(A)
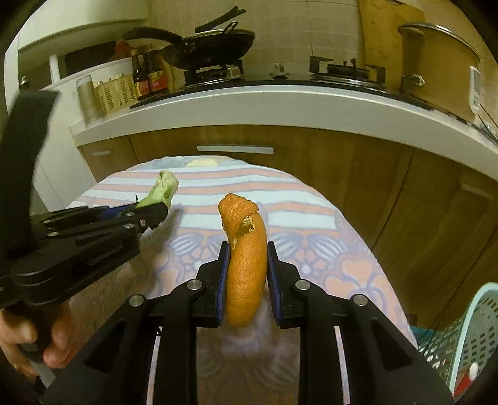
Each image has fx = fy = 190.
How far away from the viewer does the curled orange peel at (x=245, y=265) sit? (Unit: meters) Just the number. 0.09
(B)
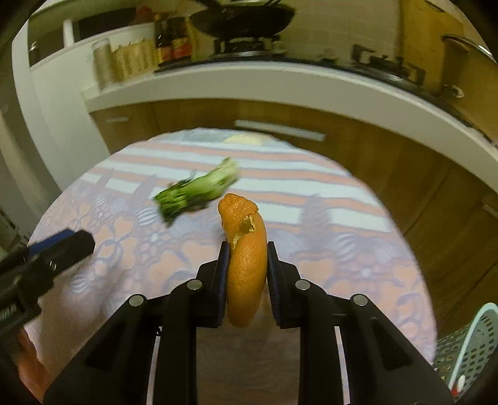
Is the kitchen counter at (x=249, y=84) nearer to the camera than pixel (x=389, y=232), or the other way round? pixel (x=389, y=232)
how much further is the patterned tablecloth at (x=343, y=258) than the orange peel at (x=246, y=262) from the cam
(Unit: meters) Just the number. 0.05
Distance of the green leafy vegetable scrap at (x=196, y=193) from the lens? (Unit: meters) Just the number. 0.18
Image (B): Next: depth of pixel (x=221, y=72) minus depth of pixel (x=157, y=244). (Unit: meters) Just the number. 0.07
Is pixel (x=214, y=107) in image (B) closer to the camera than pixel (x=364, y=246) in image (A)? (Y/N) N
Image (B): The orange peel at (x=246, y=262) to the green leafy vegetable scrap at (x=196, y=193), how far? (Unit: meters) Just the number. 0.11
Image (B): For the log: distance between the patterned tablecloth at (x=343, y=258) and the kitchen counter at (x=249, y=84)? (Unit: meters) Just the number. 0.25
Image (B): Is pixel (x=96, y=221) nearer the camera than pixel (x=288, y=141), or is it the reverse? pixel (x=96, y=221)
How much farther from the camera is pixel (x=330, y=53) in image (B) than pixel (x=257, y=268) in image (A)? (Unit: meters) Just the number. 0.15
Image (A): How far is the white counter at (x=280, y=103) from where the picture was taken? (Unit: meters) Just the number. 0.23
